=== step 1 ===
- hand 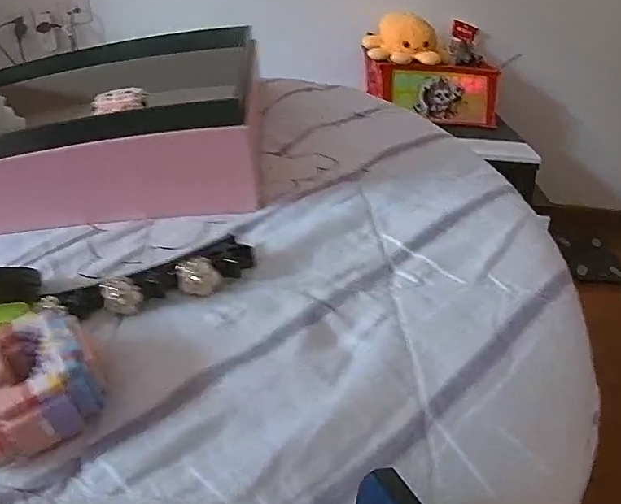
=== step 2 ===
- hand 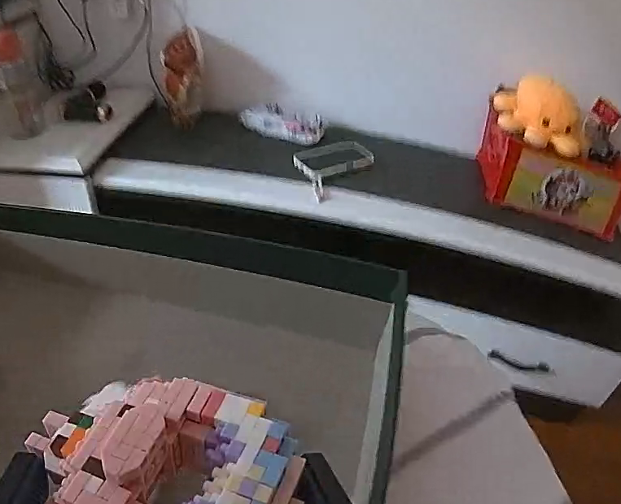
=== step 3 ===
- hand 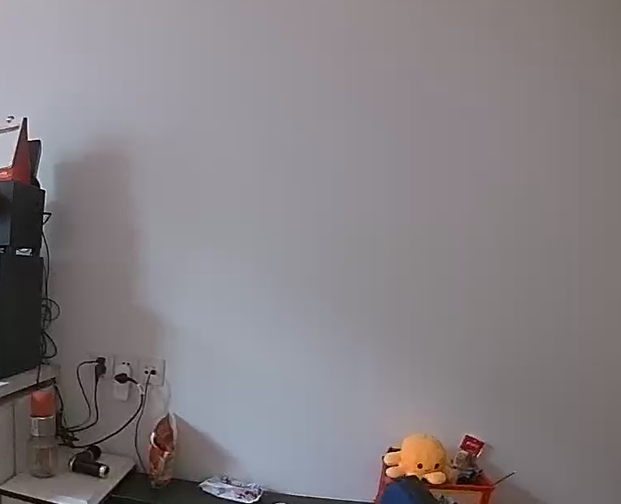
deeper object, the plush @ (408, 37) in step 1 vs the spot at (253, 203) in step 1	the plush @ (408, 37) in step 1
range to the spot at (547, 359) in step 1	6.6 inches
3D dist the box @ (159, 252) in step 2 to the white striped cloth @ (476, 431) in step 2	7.1 inches
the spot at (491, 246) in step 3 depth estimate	61.3 inches
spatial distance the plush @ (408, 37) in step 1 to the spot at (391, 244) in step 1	41.4 inches
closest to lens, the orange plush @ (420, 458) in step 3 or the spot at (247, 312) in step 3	the orange plush @ (420, 458) in step 3
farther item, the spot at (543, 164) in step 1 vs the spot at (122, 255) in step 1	the spot at (543, 164) in step 1
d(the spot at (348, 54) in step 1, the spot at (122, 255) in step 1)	49.4 inches
